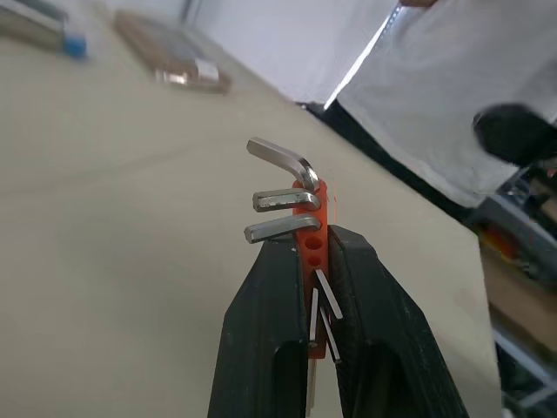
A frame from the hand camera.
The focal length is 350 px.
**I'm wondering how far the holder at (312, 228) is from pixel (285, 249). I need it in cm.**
1.1 centimeters

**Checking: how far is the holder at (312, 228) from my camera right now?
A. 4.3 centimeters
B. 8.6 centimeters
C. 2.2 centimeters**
B

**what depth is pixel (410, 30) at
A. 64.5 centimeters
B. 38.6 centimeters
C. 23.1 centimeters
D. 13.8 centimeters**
A

